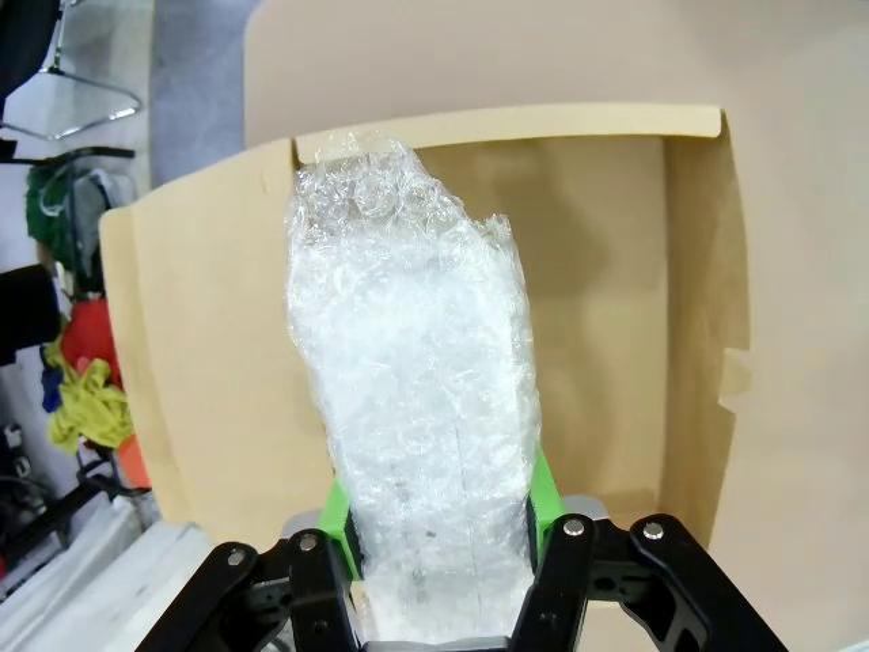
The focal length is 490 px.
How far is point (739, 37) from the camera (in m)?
0.224
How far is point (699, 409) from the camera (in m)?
0.235
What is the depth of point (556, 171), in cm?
26.1
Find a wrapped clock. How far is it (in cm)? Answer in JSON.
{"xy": [409, 394], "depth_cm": 11.2}
